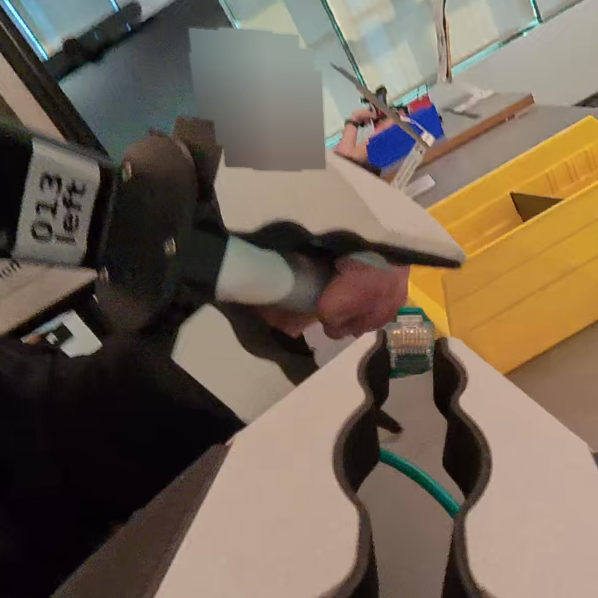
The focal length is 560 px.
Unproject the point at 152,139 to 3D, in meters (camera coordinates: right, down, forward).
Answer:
(-0.049, -0.054, 0.231)

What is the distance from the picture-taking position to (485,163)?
1440mm

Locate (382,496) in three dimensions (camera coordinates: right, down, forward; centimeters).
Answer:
(5.8, 13.7, 36.1)

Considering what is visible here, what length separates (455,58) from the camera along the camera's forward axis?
4.96 meters

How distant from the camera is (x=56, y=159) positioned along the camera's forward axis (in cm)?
22.1

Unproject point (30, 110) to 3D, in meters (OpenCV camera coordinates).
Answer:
(-0.234, -0.162, 0.613)

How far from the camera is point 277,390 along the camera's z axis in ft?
0.57

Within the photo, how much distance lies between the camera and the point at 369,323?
0.847 ft

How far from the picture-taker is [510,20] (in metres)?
4.84

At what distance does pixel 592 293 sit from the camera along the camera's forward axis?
39.3 centimetres

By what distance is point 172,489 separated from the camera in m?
0.09

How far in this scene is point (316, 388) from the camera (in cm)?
11.0
